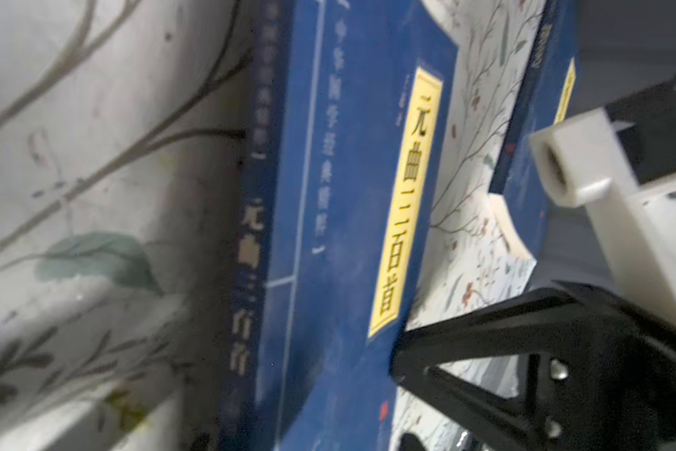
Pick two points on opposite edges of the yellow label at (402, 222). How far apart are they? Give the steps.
Actual span ≈ 8.4 cm
Endpoints: (385, 325), (429, 73)
Apparent span = √((429 − 385)² + (325 − 73)²) = 256 px
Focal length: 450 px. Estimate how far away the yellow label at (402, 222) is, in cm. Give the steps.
Distance from the camera = focal length × actual span ÷ apparent span = 450 × 8.4 ÷ 256 = 14.8 cm
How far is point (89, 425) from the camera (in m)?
0.09
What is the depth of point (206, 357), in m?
0.11
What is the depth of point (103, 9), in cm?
7.7
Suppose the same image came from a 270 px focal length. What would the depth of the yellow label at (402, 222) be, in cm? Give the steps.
Distance from the camera = focal length × actual span ÷ apparent span = 270 × 8.4 ÷ 256 = 8.9 cm
